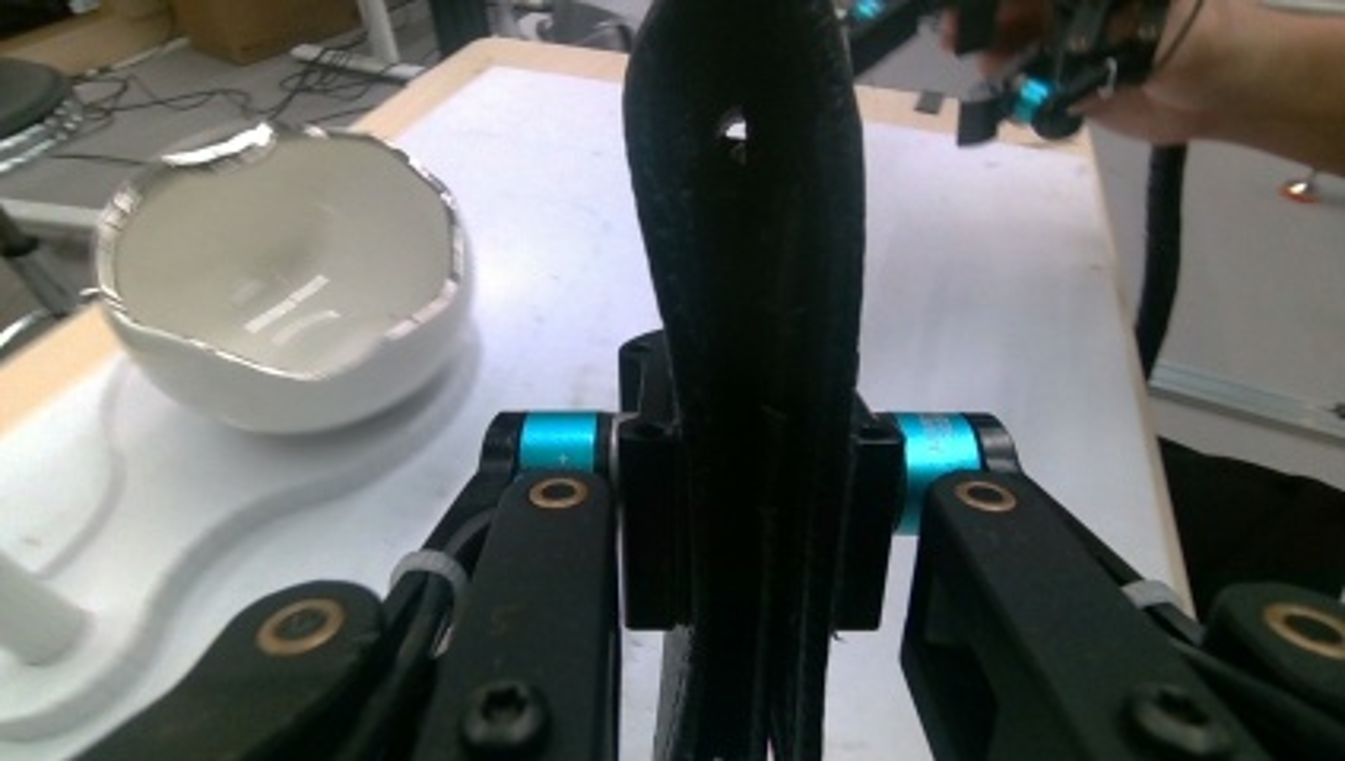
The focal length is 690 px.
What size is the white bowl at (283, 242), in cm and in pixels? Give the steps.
True size ~ 12.3 cm
Opposite edges: (238, 138), (336, 423)
Apparent size = sqrt((336 - 238)**2 + (423 - 138)**2) = 301 px
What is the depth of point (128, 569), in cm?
25.7
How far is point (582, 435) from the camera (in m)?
0.093
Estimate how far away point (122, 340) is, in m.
0.244
